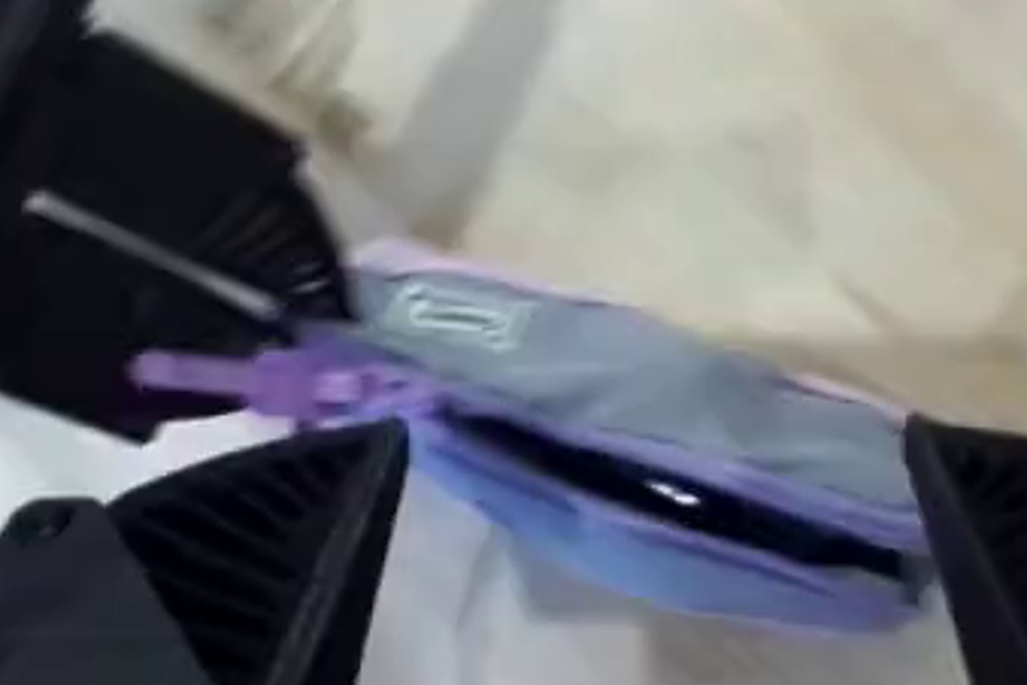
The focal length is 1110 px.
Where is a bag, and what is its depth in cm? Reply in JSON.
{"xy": [683, 471], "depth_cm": 28.6}
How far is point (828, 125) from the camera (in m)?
0.39
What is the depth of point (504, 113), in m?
0.39
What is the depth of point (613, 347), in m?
0.33
